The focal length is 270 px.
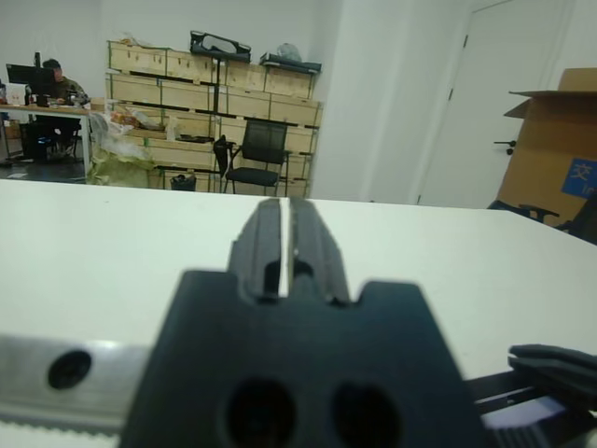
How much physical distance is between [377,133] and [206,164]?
140.1 centimetres

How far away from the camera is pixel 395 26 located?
1972mm

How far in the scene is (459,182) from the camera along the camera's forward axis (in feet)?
6.391

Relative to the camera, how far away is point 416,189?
7.965ft

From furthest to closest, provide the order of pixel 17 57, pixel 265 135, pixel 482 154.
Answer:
pixel 17 57, pixel 265 135, pixel 482 154

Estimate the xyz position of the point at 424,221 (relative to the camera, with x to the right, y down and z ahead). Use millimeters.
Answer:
(317, -9, 620)

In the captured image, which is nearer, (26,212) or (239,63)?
(26,212)

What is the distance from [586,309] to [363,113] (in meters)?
2.101

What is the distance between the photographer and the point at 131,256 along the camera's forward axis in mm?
344

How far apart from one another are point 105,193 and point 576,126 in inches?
69.39

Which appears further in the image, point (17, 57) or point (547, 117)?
point (17, 57)

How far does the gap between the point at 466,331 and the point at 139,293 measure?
339 mm

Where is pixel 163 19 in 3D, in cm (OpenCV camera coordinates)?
(-107.7, -184.3, 242.4)

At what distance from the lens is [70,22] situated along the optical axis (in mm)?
2808

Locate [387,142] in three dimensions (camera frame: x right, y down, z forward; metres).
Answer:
(0.850, -0.689, 2.269)

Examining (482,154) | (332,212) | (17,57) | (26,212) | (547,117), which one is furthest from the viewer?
(17,57)

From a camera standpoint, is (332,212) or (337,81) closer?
(332,212)

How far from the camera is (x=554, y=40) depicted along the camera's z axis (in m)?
1.365

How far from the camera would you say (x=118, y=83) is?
2.153 m

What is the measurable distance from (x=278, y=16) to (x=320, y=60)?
2.345 feet

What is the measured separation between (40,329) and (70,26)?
156.88 inches

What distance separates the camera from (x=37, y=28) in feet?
9.056

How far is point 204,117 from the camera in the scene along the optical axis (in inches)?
90.08
